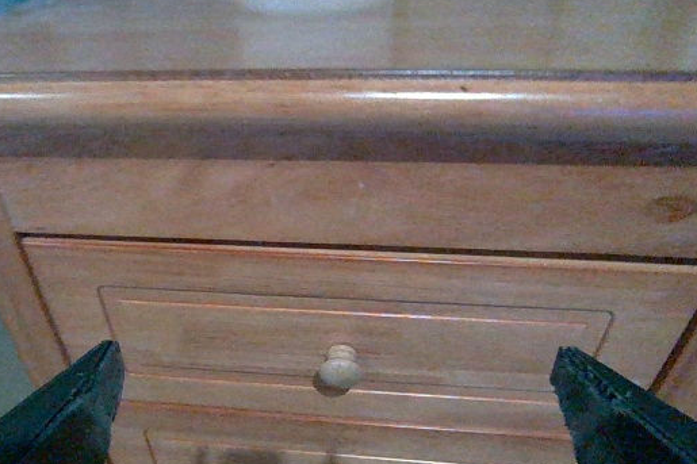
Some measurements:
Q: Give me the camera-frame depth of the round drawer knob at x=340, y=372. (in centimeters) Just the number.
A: 33.7
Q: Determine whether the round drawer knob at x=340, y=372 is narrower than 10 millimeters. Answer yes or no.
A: No.
